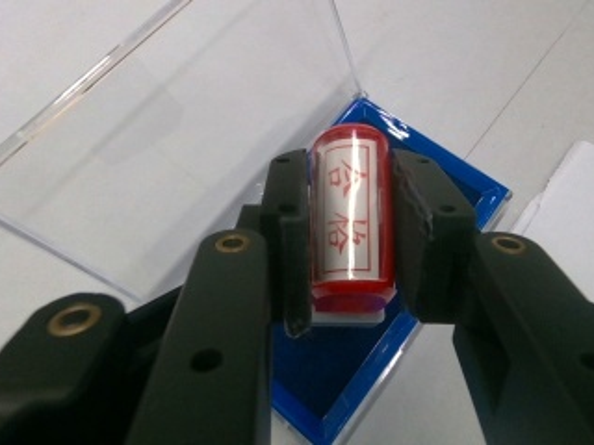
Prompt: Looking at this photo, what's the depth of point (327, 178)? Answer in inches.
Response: Maybe 4.2 in.

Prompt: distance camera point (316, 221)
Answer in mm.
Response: Maybe 104 mm.

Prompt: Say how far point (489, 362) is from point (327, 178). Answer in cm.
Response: About 5.8 cm.

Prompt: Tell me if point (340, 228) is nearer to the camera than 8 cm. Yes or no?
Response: No.

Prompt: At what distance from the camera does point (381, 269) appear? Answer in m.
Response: I'd say 0.100 m.

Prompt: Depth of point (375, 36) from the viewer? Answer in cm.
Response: About 22.5 cm from the camera.

